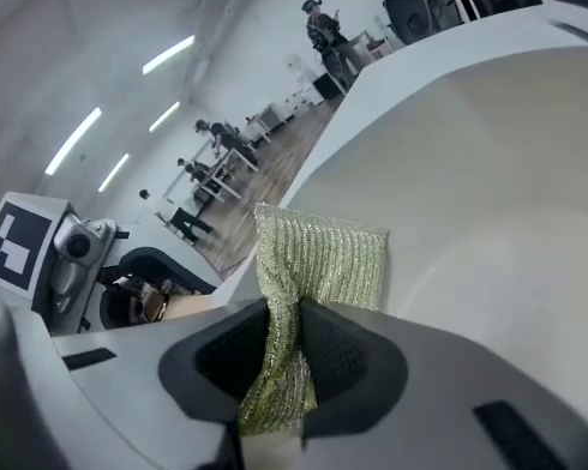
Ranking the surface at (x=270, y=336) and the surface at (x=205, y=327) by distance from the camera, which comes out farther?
the surface at (x=270, y=336)

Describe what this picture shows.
A gripper holds a shiny, ribbed yellow-green cloth or pad over a white surface, with several people and tables in a large room behind it.

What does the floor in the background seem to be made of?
Wood or wood-look planks

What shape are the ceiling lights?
Long, thin strips

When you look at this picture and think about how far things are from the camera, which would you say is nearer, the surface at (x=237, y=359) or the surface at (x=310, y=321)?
the surface at (x=237, y=359)

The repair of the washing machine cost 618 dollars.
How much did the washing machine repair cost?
The repair cost 618 dollars.

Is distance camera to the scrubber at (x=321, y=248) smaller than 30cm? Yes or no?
yes

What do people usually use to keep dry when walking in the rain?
An umbrella or raincoat

